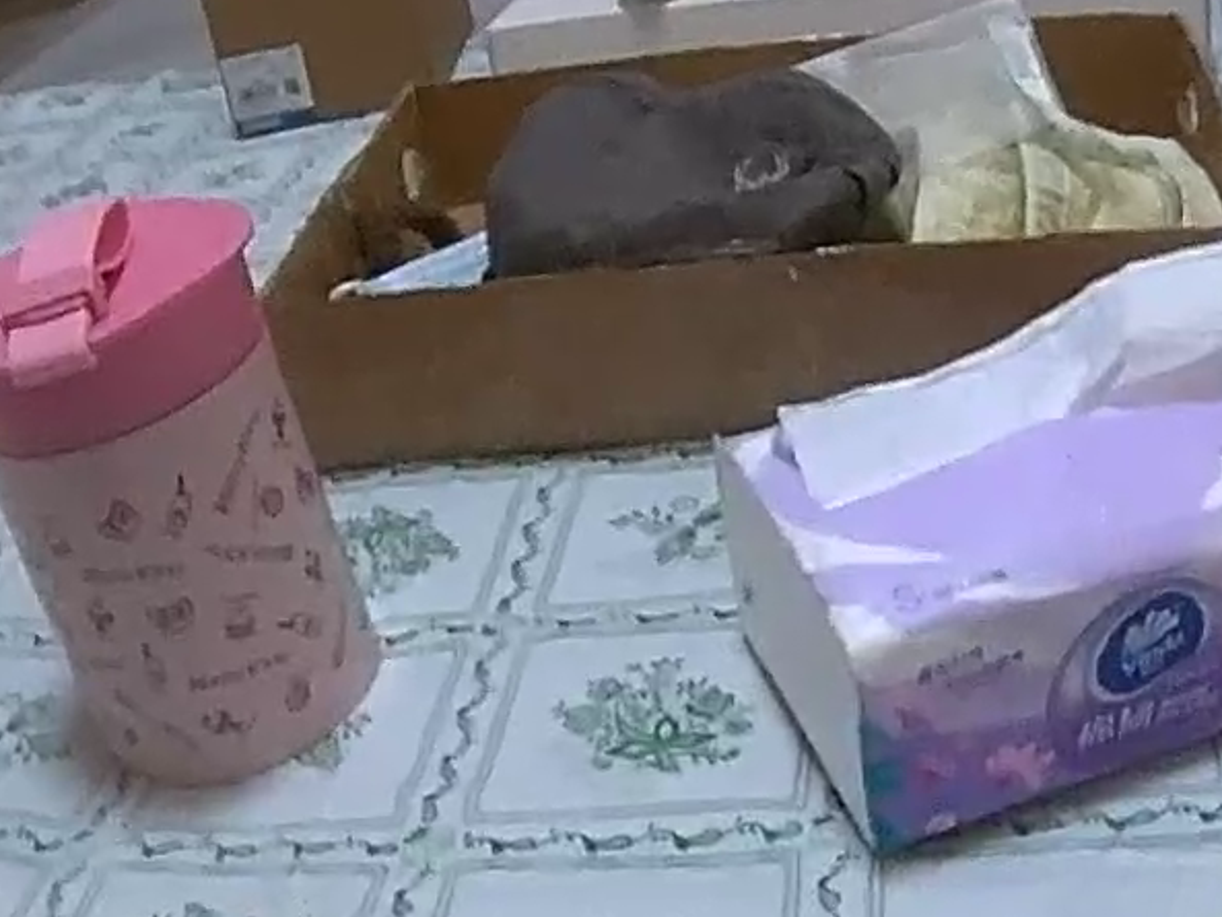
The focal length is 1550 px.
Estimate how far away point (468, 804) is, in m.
0.371
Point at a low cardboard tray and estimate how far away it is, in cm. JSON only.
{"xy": [728, 363], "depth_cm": 47.1}
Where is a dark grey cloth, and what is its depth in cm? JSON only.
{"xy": [687, 167], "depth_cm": 50.2}
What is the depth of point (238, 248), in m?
0.348
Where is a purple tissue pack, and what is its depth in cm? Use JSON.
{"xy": [1058, 590], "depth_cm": 31.1}
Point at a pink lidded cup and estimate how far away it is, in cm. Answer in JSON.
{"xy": [151, 487], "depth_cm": 34.7}
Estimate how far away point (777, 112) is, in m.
0.500
